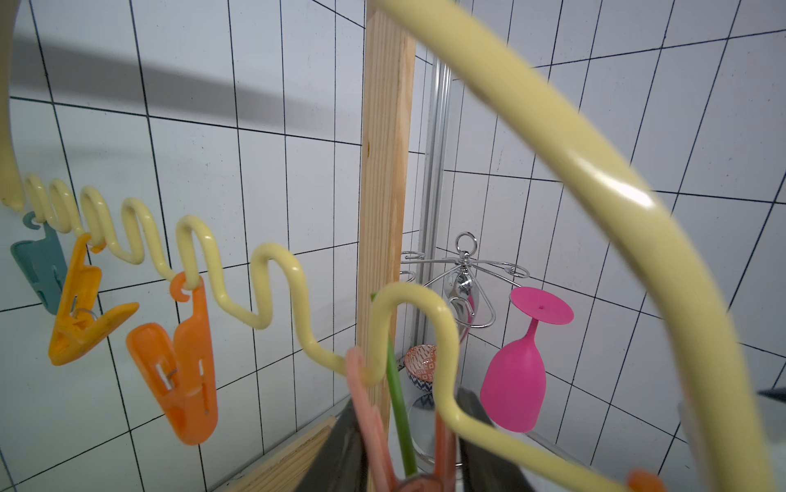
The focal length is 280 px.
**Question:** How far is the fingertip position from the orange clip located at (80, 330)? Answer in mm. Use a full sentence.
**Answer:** The gap between the jaw tips and the orange clip located at (80, 330) is about 175 millimeters.

